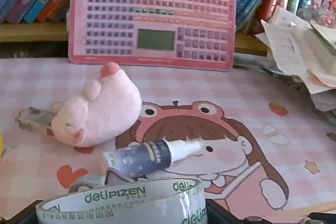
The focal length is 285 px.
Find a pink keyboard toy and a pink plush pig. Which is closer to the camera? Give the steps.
Pink keyboard toy: at (152, 13), depth ~ 49.0 cm
Pink plush pig: at (98, 112), depth ~ 30.7 cm
Comparison: 30.7 < 49.0
Closer: pink plush pig
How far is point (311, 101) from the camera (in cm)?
48.4
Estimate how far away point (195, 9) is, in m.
0.494
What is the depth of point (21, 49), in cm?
55.7
